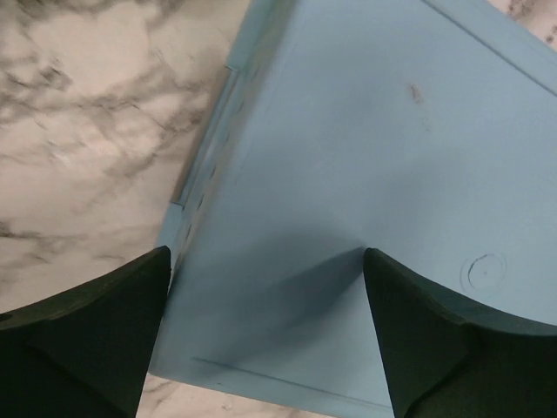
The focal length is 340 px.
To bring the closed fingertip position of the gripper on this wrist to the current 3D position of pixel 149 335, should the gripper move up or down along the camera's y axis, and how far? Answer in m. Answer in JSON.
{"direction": "down", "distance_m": 0.026}

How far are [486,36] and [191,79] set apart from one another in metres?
0.14

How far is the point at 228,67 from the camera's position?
0.635ft

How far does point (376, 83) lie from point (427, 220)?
62 mm

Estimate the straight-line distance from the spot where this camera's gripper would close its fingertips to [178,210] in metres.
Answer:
0.08

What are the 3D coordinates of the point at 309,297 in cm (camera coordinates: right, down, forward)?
(1.2, 3.6, 14.6)

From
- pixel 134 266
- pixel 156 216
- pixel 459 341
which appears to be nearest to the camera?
pixel 459 341

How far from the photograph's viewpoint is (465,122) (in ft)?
0.45

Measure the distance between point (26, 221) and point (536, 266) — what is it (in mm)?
273

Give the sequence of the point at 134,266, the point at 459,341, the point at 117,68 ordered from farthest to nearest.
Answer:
the point at 117,68 > the point at 134,266 > the point at 459,341

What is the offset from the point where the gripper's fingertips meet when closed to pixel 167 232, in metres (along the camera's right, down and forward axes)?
(-0.063, -0.007, 0.061)

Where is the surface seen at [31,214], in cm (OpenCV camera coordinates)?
(-14.2, 0.1, 19.2)

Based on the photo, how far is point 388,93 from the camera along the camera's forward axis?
0.422ft

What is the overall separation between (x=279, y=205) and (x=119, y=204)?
116mm

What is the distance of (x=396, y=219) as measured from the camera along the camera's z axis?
0.469 feet

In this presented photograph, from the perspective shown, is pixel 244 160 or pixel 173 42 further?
pixel 173 42

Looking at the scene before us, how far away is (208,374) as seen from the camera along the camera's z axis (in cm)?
14.3

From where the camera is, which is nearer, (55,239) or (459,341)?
(459,341)

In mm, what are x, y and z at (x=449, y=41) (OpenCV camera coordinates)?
(64, -66, 129)

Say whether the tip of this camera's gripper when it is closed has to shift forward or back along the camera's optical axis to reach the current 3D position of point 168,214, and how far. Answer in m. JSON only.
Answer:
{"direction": "forward", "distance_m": 0.058}

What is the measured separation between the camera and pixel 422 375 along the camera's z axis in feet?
0.29

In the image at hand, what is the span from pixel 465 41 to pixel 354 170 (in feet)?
0.21

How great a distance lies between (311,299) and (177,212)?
0.344 ft

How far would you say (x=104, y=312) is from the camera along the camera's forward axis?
0.09 m

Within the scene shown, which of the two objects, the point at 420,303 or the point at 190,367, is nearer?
the point at 420,303

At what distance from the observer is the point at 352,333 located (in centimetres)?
15.5

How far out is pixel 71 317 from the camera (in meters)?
0.08
